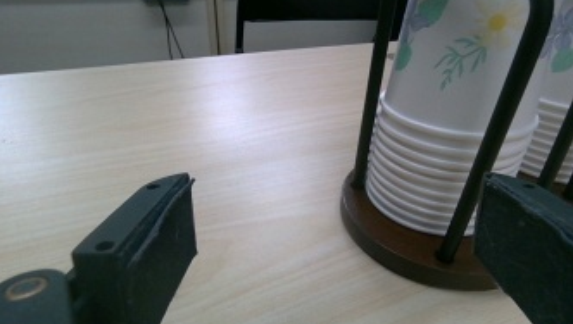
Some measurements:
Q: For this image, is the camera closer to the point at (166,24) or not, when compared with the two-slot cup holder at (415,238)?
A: no
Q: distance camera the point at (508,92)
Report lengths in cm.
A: about 11.9 centimeters
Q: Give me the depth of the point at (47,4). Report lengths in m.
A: about 1.211 meters
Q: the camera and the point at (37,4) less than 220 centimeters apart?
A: yes
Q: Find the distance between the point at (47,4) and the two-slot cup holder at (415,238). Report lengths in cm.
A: about 142.4 centimeters
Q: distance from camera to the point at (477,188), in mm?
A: about 139 millimeters
